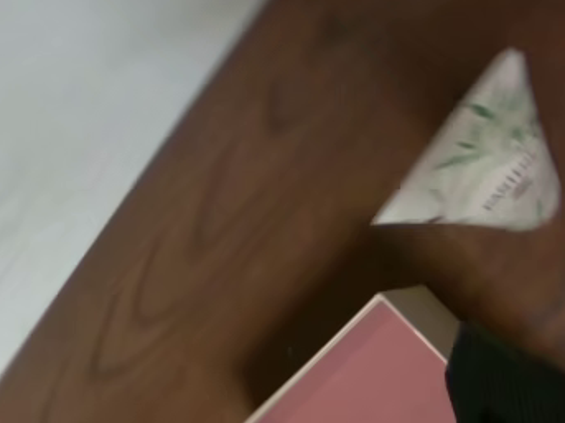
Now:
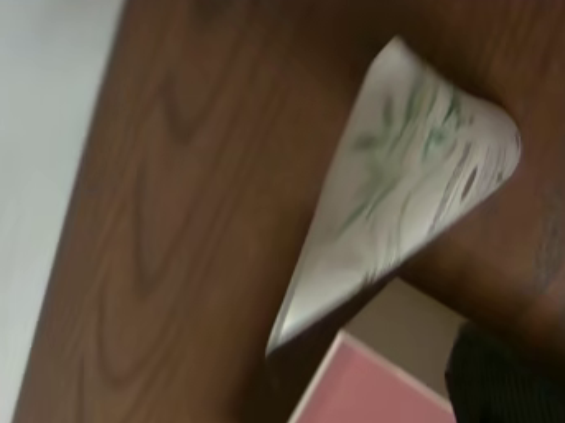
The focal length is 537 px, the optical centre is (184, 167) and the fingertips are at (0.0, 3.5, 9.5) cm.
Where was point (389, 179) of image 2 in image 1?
[479, 149]
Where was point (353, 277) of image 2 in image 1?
[431, 208]
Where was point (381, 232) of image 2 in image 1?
[459, 188]
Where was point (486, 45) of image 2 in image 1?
[553, 120]
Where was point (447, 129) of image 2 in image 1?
[525, 132]
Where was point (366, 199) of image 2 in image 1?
[461, 154]
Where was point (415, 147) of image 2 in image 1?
[503, 133]
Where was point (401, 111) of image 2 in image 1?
[505, 100]
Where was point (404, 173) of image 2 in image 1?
[488, 150]
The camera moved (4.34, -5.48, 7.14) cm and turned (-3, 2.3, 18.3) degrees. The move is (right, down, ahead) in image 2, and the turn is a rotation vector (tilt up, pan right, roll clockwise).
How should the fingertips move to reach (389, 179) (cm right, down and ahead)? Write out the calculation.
In image 1: (479, 149)
Lens distortion: small
Without the rotation = (479, 149) rotated by (3, -2.3, -18.3) degrees = (429, 35)
Shift in y = 35 - 179 = -144 px
Pixels from centre = 35 - 167 = -132 px
Depth = (focal length * move down - pixels from centre * move ahead) / shift = (537 * (-5.48) - (-132) * 7.14) / (-144) = (-2942.76 - (-942.48)) / (-144) = -2000.28 / (-144) = 13.9 cm
Right of the camera = (x - centre x) * depth / focal length = (389 - 184) * 13.9 / 537 = 5.3 cm
Down from the camera = (y - centre y) * depth / focal length = (179 - 167) * 13.9 / 537 = 0.3 cm
From the fingertips = (right, down, depth) - fingertips = (5.3, 0.3, 13.9) - (0.0, 3.5, 9.5) = (5.3, -3.2, 4.4) cm
Would the fingertips close on that exact spot? no
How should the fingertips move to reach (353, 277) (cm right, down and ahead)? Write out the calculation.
In image 1: (431, 208)
Lens distortion: small
Without the rotation = (431, 208) rotated by (3, -2.3, -18.3) degrees = (402, 105)
Shift in y = 105 - 277 = -172 px
Pixels from centre = 105 - 167 = -62 px
Depth = (focal length * move down - pixels from centre * move ahead) / shift = (537 * (-5.48) - (-62) * 7.14) / (-172) = (-2942.76 - (-442.68)) / (-172) = -2500.08 / (-172) = 14.5 cm
Right of the camera = (x - centre x) * depth / focal length = (353 - 184) * 14.5 / 537 = 4.6 cm
Down from the camera = (y - centre y) * depth / focal length = (277 - 167) * 14.5 / 537 = 3.0 cm
From the fingertips = (right, down, depth) - fingertips = (4.6, 3.0, 14.5) - (0.0, 3.5, 9.5) = (4.6, -0.5, 5.0) cm
Would the fingertips close on that exact spot? no
